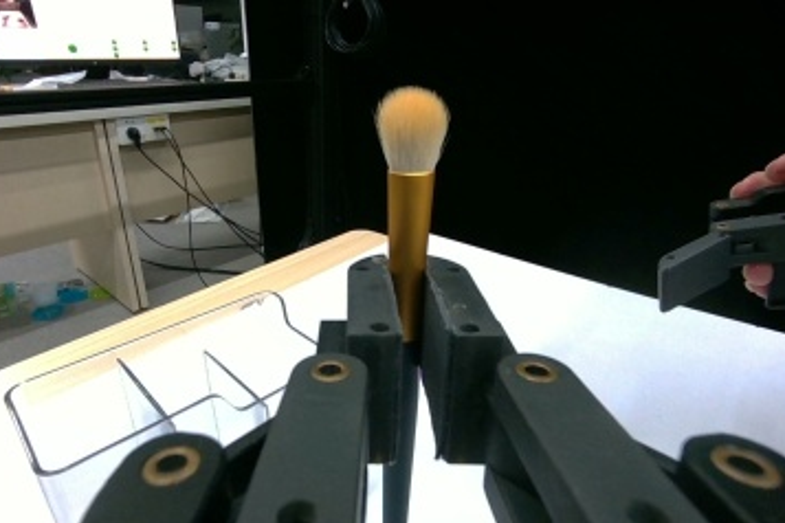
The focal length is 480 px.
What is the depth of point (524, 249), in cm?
118.5
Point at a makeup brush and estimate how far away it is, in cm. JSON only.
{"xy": [412, 117], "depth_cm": 8.7}
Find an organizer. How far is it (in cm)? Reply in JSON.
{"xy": [194, 379], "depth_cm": 24.9}
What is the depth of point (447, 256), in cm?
56.0
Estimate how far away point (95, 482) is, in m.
0.163
